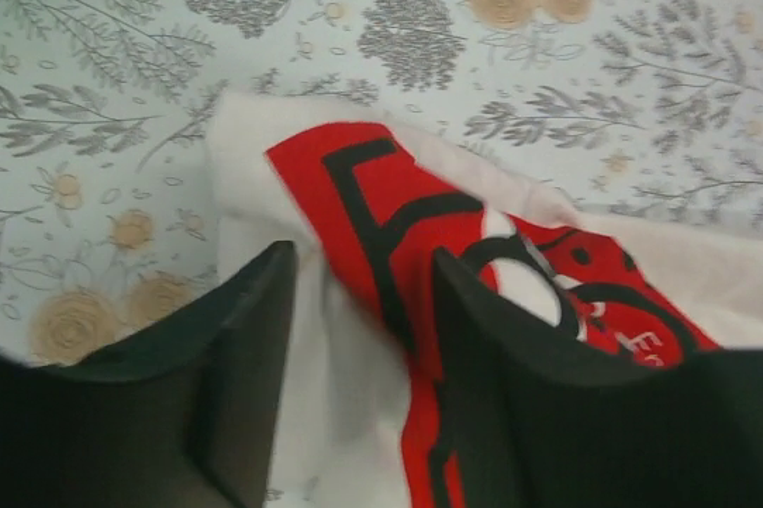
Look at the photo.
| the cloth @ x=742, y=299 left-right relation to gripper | right |
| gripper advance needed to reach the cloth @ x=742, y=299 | 7.1 centimeters |
